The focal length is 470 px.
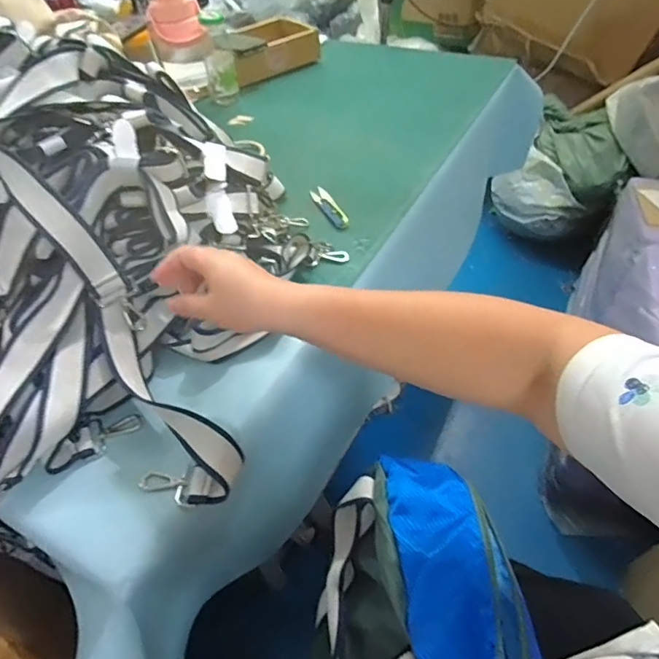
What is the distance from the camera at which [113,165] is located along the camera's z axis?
488mm

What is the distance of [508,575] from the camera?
41.7 cm

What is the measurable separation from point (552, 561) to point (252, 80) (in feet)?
4.174

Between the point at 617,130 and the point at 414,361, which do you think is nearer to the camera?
the point at 414,361

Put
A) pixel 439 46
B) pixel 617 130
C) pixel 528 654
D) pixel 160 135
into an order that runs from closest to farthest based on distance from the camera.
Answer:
pixel 528 654
pixel 160 135
pixel 617 130
pixel 439 46

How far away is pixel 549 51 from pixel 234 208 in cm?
140.0

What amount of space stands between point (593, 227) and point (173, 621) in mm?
1643

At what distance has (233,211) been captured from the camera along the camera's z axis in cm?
57.9

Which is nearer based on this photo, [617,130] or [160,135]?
[160,135]

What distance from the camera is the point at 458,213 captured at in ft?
3.132

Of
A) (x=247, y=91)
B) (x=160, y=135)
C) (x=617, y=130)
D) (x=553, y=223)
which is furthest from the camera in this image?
(x=553, y=223)

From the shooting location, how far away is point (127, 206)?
1.706 feet

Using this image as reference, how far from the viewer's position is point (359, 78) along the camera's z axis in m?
1.036

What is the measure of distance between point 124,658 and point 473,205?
0.949m

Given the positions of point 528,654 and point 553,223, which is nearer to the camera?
point 528,654

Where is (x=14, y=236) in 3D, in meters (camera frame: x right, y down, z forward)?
(-0.307, -0.091, 0.465)

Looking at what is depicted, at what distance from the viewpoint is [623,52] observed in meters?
1.392

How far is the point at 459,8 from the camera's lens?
5.286 ft

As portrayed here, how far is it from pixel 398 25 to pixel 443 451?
1.572 metres

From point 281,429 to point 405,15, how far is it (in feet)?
5.846

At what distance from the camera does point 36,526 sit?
435 mm

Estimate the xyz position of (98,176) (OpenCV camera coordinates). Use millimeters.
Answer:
(-234, -156, 479)

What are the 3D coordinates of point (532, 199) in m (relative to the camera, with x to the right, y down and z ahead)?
(0.681, -0.435, 1.539)
